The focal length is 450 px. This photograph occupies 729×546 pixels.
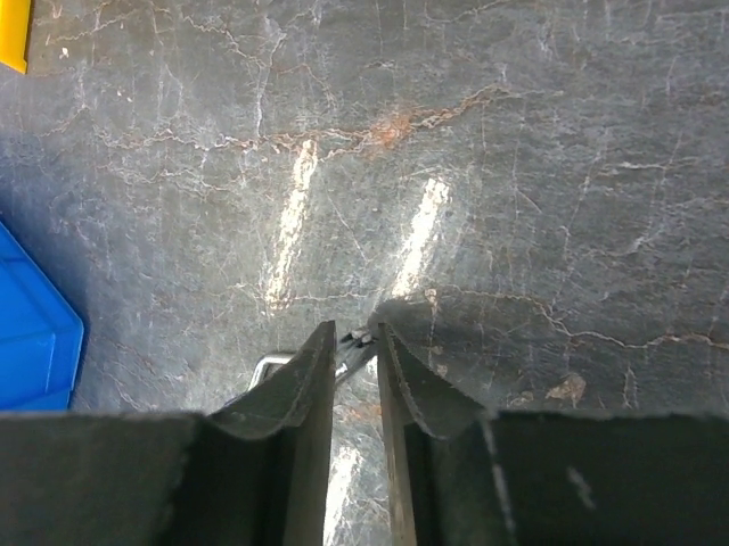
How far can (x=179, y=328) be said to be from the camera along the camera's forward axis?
0.225 metres

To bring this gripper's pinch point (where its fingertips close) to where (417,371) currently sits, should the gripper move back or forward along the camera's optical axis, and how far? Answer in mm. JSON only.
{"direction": "back", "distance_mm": 49}

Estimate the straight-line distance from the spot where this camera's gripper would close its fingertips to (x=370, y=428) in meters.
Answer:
0.040

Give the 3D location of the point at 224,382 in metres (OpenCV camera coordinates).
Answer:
(-0.065, 0.051, 0.209)

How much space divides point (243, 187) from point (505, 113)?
0.111 meters

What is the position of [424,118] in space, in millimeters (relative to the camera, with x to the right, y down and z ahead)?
(19, -49, 140)

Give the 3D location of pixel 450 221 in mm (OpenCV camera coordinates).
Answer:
(27, -16, 139)

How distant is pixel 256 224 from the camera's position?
186 millimetres

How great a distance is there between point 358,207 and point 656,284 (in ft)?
0.303

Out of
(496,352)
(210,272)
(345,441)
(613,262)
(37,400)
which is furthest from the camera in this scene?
(37,400)

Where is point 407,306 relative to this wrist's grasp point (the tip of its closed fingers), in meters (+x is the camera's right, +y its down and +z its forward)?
(0.017, -0.010, 0.001)

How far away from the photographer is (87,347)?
11.24 inches

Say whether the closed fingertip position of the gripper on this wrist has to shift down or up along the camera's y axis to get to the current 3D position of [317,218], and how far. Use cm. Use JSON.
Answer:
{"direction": "up", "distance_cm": 4.1}

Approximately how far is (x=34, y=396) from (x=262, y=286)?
0.657 feet

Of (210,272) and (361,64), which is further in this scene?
(210,272)

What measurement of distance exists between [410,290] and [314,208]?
4.9 centimetres

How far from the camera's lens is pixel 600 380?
120 mm

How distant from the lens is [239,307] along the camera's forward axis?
0.648 feet

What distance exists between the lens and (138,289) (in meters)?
0.243

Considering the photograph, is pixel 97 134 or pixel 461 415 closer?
pixel 461 415

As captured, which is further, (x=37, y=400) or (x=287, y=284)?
(x=37, y=400)

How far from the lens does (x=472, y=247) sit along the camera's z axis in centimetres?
13.6

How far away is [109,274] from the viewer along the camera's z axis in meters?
0.259

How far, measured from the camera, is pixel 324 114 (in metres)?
0.161

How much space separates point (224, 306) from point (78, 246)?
141 millimetres

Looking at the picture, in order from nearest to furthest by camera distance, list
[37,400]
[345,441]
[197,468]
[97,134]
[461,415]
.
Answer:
[197,468], [461,415], [345,441], [97,134], [37,400]
